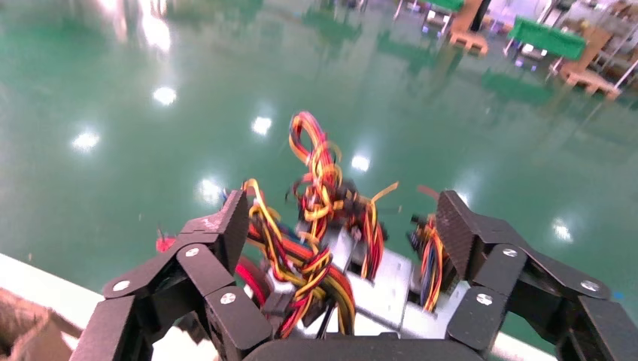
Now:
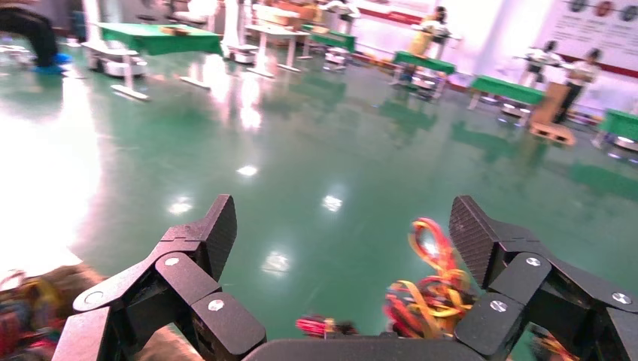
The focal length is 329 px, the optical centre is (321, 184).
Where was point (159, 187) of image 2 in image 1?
[48, 119]
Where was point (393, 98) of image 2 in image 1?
[316, 6]
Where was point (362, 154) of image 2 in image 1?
[285, 69]
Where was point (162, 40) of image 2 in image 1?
out of view
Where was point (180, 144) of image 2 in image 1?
[67, 66]
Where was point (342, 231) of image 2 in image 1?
[269, 151]
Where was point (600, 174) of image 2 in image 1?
[508, 81]
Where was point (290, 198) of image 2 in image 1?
[210, 122]
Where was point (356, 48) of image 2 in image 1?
out of view
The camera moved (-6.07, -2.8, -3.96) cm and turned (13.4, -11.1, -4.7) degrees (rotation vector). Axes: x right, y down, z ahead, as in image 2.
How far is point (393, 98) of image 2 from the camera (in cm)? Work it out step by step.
In image 1: (316, 6)
Lens distortion: small
Without the rotation = (316, 6) rotated by (-13.4, 11.1, 4.7) degrees = (389, 96)
Shift in x = 389 - 393 = -4 px, too small to triangulate
Depth ≈ 481.0 cm
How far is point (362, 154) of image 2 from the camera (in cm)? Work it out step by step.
In image 1: (285, 69)
Lens distortion: small
Without the rotation = (285, 69) rotated by (-13.4, 11.1, 4.7) degrees = (355, 150)
Shift in x = 355 - 362 = -7 px, too small to triangulate
Depth ≈ 297.8 cm
